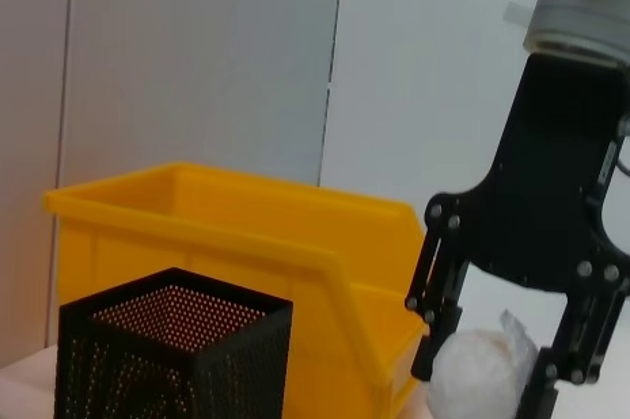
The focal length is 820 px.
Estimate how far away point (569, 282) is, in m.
0.311
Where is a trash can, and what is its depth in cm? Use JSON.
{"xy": [231, 231], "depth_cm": 44.7}
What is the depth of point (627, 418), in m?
0.549
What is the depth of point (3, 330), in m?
0.520
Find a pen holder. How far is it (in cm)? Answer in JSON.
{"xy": [170, 364], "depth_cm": 32.4}
